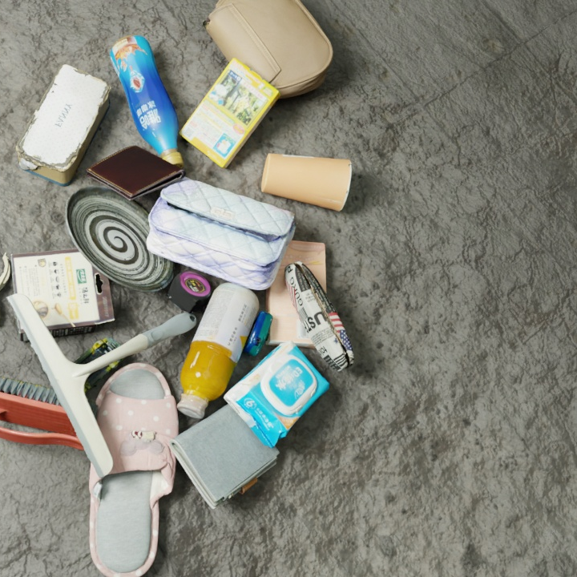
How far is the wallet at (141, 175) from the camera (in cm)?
105.0
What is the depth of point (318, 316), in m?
0.978
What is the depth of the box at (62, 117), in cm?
108.3
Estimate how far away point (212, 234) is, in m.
0.988
